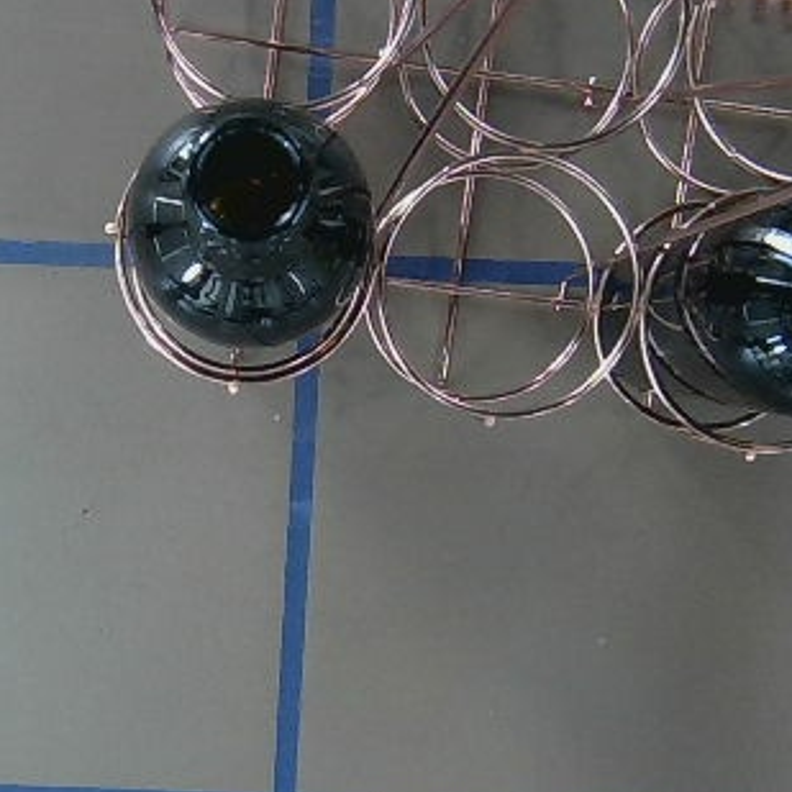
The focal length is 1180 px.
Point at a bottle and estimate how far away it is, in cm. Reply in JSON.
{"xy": [249, 201], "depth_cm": 24.4}
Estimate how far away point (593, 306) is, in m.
0.44
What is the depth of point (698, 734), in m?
0.52
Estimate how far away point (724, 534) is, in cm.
51.1
